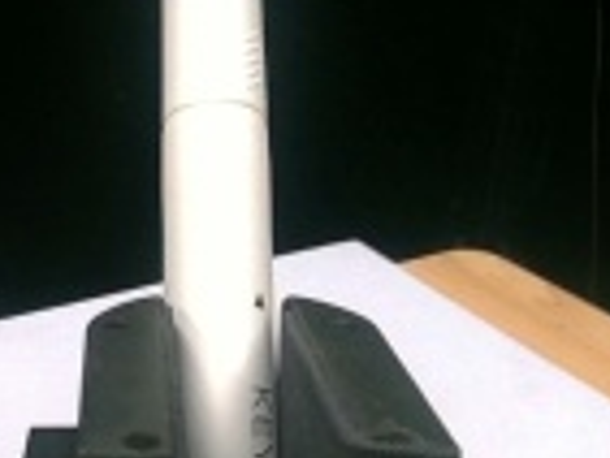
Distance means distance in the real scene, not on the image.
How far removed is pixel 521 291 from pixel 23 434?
34.0 cm

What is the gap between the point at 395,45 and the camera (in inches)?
48.78

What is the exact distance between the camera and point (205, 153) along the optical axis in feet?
0.308

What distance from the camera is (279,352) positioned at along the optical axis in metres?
0.094

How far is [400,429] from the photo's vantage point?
0.244 ft

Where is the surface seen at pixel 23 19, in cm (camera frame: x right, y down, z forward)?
(-25.5, -19.1, 84.0)

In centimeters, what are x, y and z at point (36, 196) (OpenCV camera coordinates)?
(-26.1, -3.3, 89.3)

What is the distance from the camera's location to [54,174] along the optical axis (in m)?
0.904

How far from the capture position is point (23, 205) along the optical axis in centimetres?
88.5

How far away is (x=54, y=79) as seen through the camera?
87.9 centimetres

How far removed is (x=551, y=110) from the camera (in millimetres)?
1449

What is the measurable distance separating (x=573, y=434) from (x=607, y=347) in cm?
13.2

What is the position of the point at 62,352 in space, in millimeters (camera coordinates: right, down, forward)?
(-121, 61, 454)

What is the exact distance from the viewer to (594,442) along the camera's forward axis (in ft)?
1.419

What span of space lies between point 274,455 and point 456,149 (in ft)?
4.318
